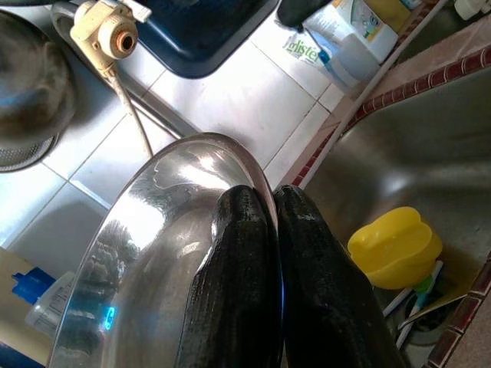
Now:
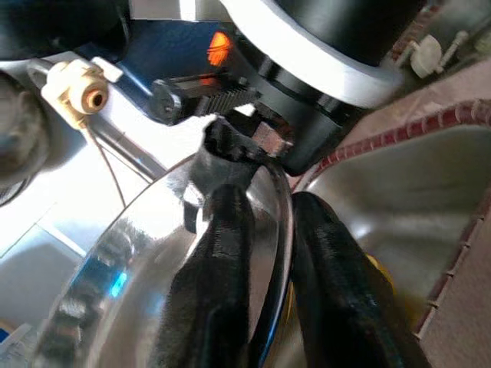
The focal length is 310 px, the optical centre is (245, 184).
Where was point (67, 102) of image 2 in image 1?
[96, 45]
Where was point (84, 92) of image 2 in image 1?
[113, 33]
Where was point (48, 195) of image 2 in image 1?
[77, 152]
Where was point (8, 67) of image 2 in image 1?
[32, 15]
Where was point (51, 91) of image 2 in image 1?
[80, 32]
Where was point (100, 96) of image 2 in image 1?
[129, 39]
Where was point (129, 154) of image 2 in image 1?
[155, 110]
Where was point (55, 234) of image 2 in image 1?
[87, 191]
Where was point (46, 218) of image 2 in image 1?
[77, 175]
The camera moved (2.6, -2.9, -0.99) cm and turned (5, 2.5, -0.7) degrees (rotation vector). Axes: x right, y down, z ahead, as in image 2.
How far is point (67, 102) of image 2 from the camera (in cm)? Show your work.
Match in image 1: (96, 45)
Lens distortion: small
Without the rotation = (96, 45) rotated by (-5, -2.5, 0.7) degrees = (86, 72)
Parallax in y = 72 - 102 = -30 px
Pixels from centre = 72 - 184 = -112 px
Depth = (focal length * move down - pixels from centre * move ahead) / parallax = (310 * (-2.9) - (-112) * (-0.99)) / (-30) = (-899 - 110.88) / (-30) = -1009.88 / (-30) = 33.7 cm
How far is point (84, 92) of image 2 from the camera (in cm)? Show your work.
Match in image 1: (113, 33)
Lens distortion: small
Without the rotation = (113, 33) rotated by (-5, -2.5, 0.7) degrees = (104, 61)
Parallax in y = 61 - 92 = -31 px
Pixels from centre = 61 - 184 = -123 px
Depth = (focal length * move down - pixels from centre * move ahead) / parallax = (310 * (-2.9) - (-123) * (-0.99)) / (-31) = (-899 - 121.77) / (-31) = -1020.77 / (-31) = 32.9 cm
